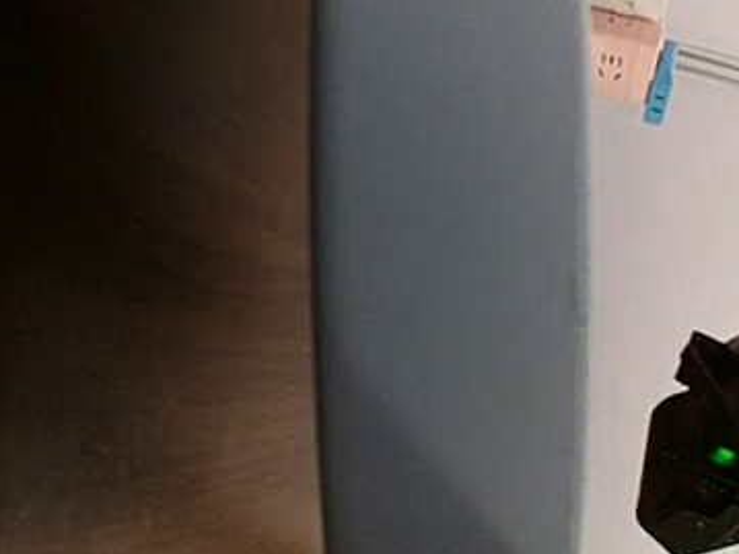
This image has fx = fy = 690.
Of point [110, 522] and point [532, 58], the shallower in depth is point [532, 58].
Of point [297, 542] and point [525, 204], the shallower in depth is point [525, 204].
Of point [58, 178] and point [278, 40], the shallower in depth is point [58, 178].
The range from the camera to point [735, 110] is 83.9 cm.
